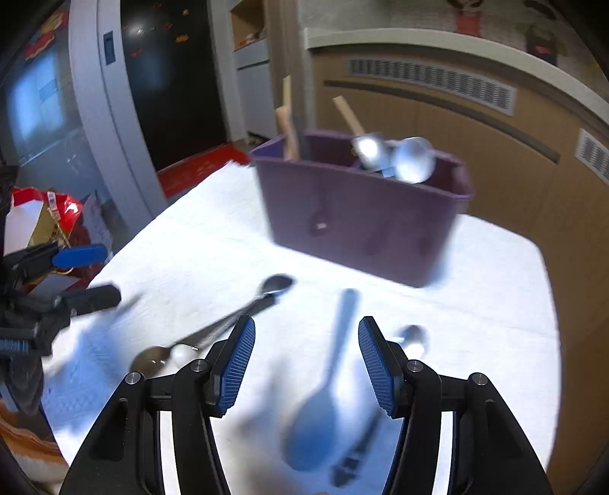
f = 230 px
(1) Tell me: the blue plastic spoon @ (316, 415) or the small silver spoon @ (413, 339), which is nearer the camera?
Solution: That would be the blue plastic spoon.
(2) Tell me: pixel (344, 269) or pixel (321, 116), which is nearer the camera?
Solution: That would be pixel (344, 269).
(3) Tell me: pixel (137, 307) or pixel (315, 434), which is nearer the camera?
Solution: That would be pixel (315, 434).
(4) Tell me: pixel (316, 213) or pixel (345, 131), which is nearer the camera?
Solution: That would be pixel (316, 213).
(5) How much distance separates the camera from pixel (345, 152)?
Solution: Roughly 220 mm from the viewpoint.
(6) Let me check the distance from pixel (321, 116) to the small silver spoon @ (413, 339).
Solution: It comes to 1014 mm.
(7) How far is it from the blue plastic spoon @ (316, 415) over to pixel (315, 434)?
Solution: Somewhere around 18 mm.
